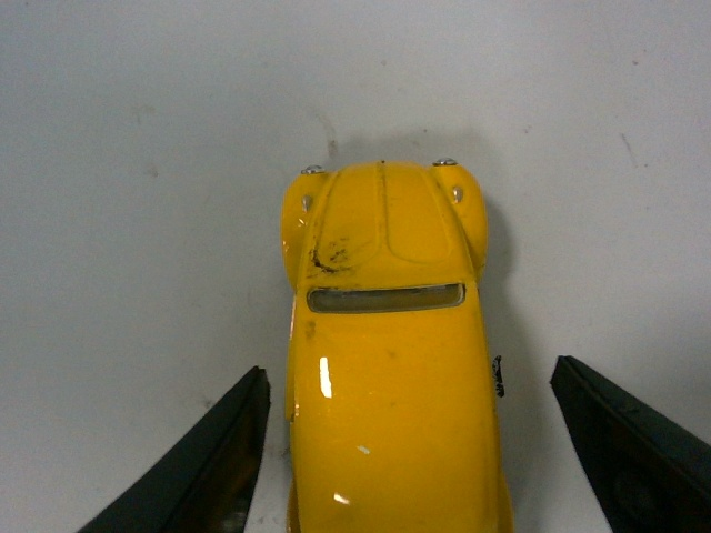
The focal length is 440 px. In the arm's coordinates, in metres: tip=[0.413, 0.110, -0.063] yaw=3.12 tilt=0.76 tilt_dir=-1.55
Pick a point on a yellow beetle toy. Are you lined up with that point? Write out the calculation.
Yellow beetle toy: pixel (388, 322)
Where the gripper would land, going straight down: (390, 371)
Error right in the image ≈ -0.001 m
Error up in the image ≈ 0.008 m
Image right, in the arm's axes = (cos(yaw), sin(yaw)) = (cos(3.12), sin(3.12)) = (-1.000, 0.022)
Image up, in the arm's axes = (-sin(yaw), cos(yaw)) = (-0.022, -1.000)
Move = error right × image right + error up × image up = -0.001 × (-1.000, 0.022) + 0.008 × (-0.022, -1.000) = (0.001, -0.008) m
New position = tip + move = (0.413, 0.110) + (0.001, -0.008) = (0.414, 0.102) m
Distance to move = √(0.001² + (-0.008)²) = 0.008 m
Lined up (within 0.02 m)? 0.008 < 0.02, so yes
